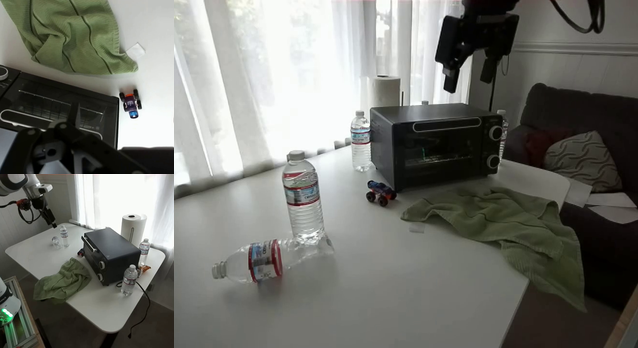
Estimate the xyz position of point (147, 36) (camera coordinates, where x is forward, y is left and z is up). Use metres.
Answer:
(0.429, -0.148, 0.125)

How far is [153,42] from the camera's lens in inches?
17.12

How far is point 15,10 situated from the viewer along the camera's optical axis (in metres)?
0.41

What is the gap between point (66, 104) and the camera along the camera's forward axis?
1.513 feet

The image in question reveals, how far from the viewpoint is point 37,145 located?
0.10 metres

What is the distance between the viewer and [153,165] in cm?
8.3

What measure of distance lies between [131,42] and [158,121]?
11.18 inches

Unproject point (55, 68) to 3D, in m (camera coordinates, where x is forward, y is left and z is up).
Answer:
(0.515, 0.090, 0.053)

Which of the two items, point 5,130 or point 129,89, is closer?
point 5,130

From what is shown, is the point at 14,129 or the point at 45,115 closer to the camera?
the point at 14,129

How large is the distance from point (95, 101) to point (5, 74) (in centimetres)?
24.4

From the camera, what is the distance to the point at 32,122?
37.9 cm

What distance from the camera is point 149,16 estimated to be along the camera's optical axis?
40.4cm

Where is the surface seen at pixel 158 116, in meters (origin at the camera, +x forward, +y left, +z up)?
(0.557, -0.229, -0.093)

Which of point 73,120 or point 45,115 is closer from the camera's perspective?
point 73,120

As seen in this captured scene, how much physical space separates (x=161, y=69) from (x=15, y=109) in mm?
380

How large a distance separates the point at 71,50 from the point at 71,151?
381 millimetres

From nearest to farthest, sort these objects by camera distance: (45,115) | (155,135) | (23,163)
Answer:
(23,163), (45,115), (155,135)

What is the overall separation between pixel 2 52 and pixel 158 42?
16.76 inches

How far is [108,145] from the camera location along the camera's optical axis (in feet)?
0.29

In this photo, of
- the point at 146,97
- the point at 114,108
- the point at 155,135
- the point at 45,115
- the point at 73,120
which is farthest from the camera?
the point at 155,135

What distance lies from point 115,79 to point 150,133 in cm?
24.8

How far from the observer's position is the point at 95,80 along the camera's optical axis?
1.694ft
